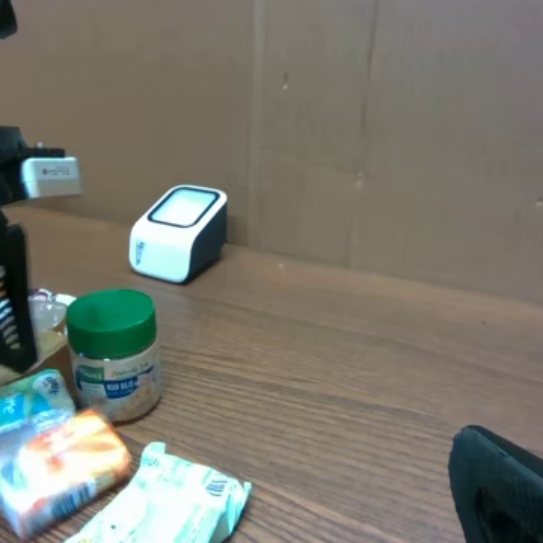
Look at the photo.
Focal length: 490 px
With sorted(objs, key=lambda o: -o.x), would the orange packet at (68, 465) appear after or before a detection at the image's centre column? after
After turning the picture upside down, would the jar end up nearer the bottom edge than the orange packet at (68, 465)? yes
